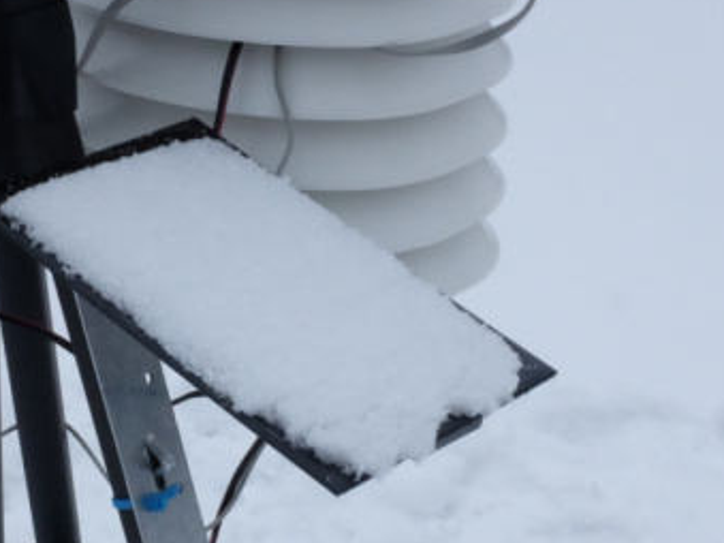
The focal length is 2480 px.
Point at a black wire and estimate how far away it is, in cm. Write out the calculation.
Location: (227, 84)
Endpoints: (216, 133), (238, 41)
Span in pixels = √((238 - 216)² + (133 - 41)²) = 95 px
True span ≈ 2.7 cm
Distance from the camera = focal length × true span / span in pixels = 2480 × 2.7 / 95 = 70.5 cm
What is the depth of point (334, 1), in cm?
71.7
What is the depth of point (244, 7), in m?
0.710
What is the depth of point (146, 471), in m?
0.681
